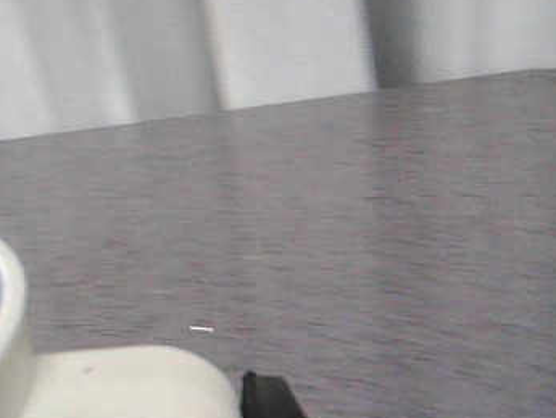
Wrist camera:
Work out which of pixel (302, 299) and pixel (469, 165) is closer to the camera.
pixel (302, 299)
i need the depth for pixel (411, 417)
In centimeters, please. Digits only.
23.7
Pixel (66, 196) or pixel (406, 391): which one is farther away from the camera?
pixel (66, 196)
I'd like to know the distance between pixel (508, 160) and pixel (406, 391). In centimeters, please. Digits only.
18.3
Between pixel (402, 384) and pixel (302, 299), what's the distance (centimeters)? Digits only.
6.2
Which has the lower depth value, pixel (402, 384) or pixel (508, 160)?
pixel (402, 384)
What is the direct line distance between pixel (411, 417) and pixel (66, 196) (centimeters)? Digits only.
23.8
